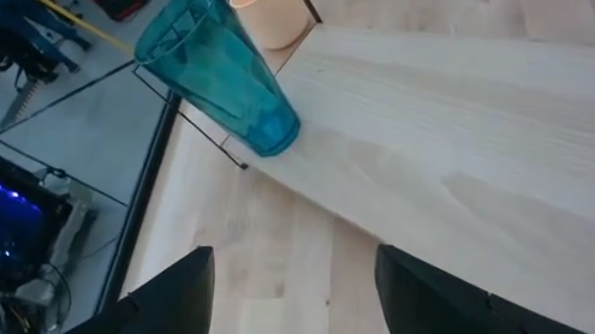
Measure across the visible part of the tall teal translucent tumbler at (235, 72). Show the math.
Physical size ~ 16.5 cm
Edge pixels: (162, 10), (299, 125)
Size in the image = sqrt((299 - 162)**2 + (125 - 10)**2) = 179 px
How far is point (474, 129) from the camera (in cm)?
29.0
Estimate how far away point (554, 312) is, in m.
0.208
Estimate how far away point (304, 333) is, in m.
0.335
